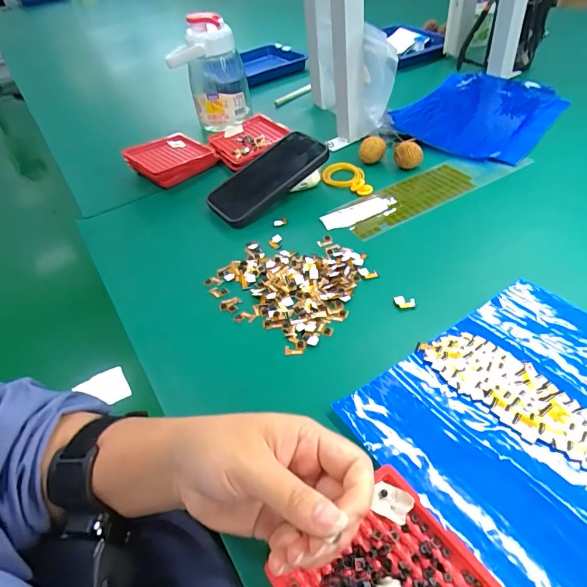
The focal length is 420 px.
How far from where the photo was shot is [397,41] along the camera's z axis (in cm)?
97.1

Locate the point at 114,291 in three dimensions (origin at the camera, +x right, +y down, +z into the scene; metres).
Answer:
(-0.187, -0.002, 0.438)

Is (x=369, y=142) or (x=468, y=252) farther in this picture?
(x=369, y=142)

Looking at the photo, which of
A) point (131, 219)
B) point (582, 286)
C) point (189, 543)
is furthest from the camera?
point (131, 219)

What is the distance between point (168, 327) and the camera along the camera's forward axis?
39.9cm

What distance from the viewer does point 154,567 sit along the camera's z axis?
31.3cm

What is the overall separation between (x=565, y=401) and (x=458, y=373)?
0.073 metres

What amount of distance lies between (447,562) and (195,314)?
0.924 ft

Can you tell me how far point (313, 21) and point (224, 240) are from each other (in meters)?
0.374

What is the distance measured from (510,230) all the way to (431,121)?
0.265 m

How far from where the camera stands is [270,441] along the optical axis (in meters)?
0.225

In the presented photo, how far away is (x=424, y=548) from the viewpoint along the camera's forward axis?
246mm

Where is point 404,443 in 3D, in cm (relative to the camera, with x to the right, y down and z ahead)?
(7.9, 10.6, 29.6)

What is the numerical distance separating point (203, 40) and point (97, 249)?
14.81 inches

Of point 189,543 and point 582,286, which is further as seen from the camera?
point 582,286

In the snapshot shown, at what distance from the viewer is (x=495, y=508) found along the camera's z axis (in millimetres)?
265

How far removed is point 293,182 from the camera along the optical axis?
0.513m

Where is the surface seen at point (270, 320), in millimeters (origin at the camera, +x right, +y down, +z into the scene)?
(-21, 25, 389)

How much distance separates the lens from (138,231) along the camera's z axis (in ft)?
1.694

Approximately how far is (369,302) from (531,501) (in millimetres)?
198

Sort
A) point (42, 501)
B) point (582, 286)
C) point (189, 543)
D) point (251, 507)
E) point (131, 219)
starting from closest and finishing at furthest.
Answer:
point (251, 507) < point (42, 501) < point (189, 543) < point (582, 286) < point (131, 219)

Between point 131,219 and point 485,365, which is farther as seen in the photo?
point 131,219

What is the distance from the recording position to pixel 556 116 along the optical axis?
62.9 centimetres
